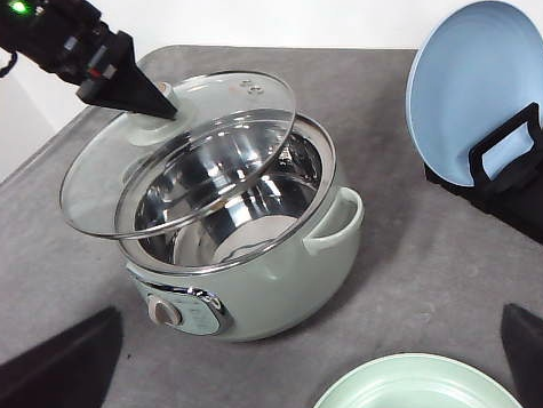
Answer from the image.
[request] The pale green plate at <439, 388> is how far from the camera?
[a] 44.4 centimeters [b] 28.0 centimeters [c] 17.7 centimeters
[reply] [a]
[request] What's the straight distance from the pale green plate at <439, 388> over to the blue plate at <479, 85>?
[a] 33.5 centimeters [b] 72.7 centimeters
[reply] [a]
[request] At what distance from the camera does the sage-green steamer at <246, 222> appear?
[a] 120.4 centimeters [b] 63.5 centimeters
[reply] [b]
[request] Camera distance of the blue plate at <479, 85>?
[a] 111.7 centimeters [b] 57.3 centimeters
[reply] [b]
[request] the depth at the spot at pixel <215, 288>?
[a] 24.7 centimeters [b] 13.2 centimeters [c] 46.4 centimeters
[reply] [c]
